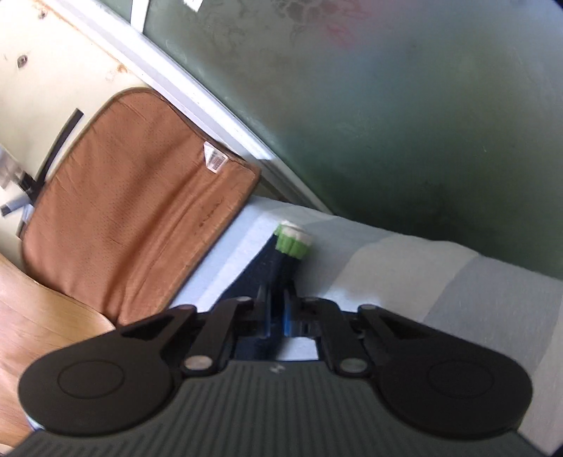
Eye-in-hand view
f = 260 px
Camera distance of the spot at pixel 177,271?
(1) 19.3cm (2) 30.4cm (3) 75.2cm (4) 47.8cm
2

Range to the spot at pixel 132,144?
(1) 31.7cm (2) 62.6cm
1

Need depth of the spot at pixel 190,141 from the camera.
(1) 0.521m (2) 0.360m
2

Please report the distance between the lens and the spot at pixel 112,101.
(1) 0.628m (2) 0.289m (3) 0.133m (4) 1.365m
2

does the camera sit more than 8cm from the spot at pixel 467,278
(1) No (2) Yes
2

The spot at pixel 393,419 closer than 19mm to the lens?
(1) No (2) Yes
1

